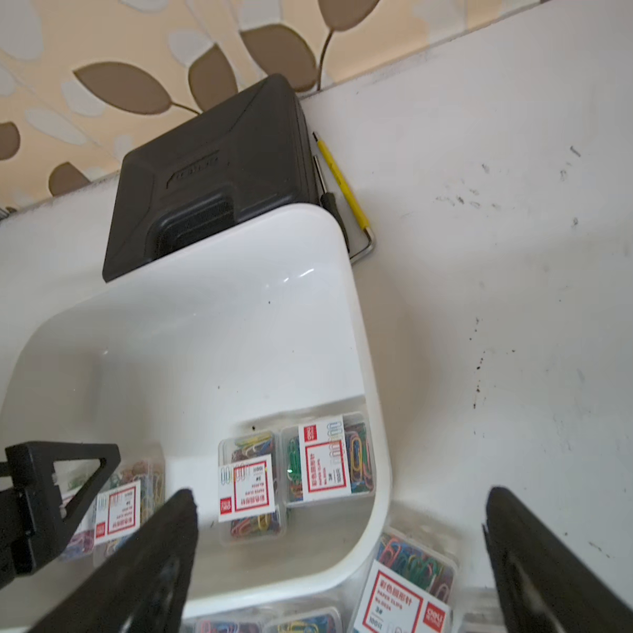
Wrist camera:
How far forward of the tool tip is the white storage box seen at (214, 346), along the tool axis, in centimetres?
About 23.6 cm.
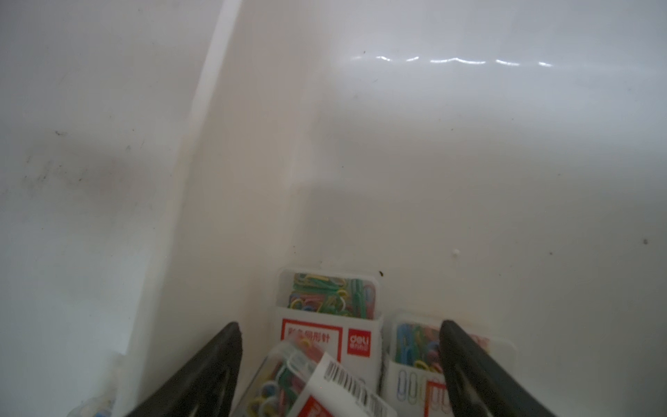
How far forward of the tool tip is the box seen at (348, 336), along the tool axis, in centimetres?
About 0.6 cm.
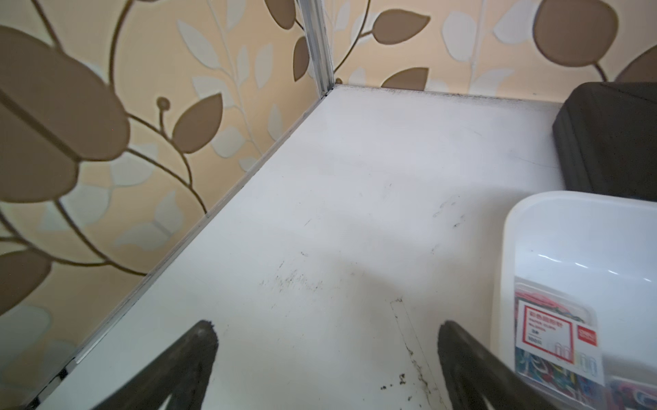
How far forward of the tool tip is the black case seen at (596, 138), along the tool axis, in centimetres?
About 17.2 cm.
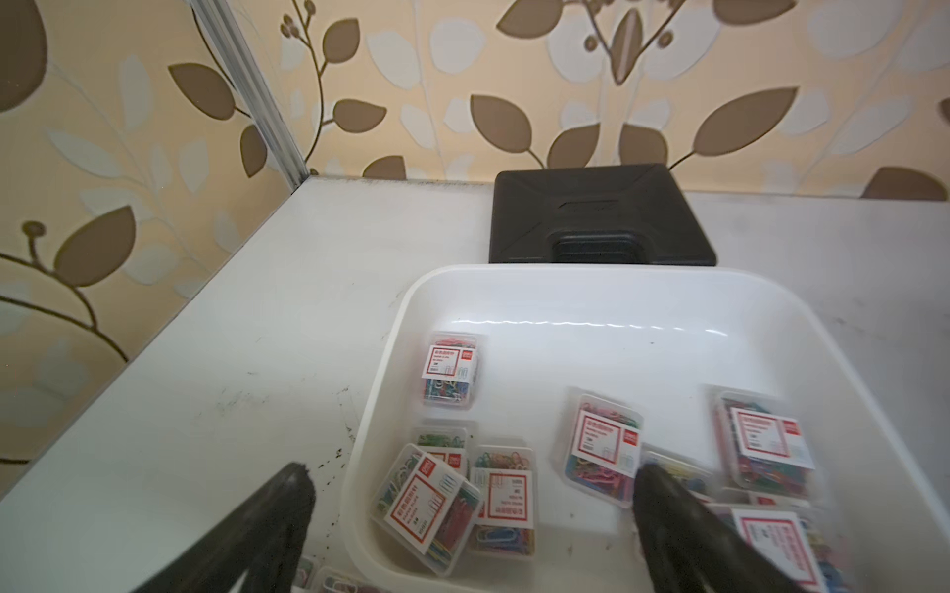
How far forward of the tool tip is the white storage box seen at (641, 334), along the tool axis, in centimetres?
About 22.4 cm.
